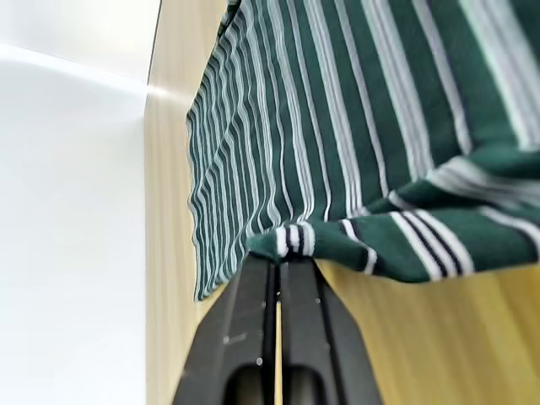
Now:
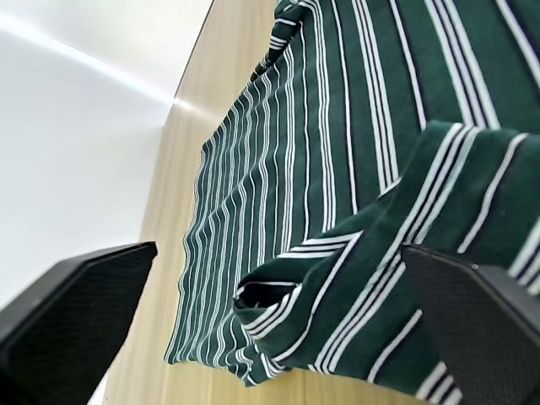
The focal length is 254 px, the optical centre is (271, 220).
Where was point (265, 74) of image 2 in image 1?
[227, 31]
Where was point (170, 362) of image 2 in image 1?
[200, 299]
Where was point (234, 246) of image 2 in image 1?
[231, 186]
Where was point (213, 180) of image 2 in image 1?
[202, 143]
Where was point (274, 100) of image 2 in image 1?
[239, 51]
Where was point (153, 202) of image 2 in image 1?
[151, 190]
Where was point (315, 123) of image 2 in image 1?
[275, 57]
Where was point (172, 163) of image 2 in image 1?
[160, 146]
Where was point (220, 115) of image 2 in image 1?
[196, 84]
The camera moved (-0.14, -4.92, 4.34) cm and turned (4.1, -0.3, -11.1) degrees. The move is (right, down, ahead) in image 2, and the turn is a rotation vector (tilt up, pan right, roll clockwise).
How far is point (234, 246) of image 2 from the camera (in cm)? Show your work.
Match in image 1: (231, 186)
Lens distortion: small
Corrected for the turn = (231, 186) rotated by (-4.1, 0.3, 11.1) degrees = (238, 197)
Shift in y = 197 - 246 = -49 px
Pixels from centre = 197 - 220 = -23 px
Depth = (focal length * move down - pixels from centre * move ahead) / shift = (254 * (-4.92) - (-23) * 4.34) / (-49) = (-1249.68 - (-99.82)) / (-49) = -1149.86 / (-49) = 23.5 cm
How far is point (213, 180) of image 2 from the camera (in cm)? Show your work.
Match in image 1: (202, 143)
Lens distortion: small
Corrected for the turn = (202, 143) rotated by (-4.1, 0.3, 11.1) degrees = (219, 151)
Shift in y = 151 - 180 = -29 px
Pixels from centre = 151 - 220 = -69 px
Depth = (focal length * move down - pixels from centre * move ahead) / shift = (254 * (-4.92) - (-69) * 4.34) / (-29) = (-1249.68 - (-299.46)) / (-29) = -950.22 / (-29) = 32.8 cm
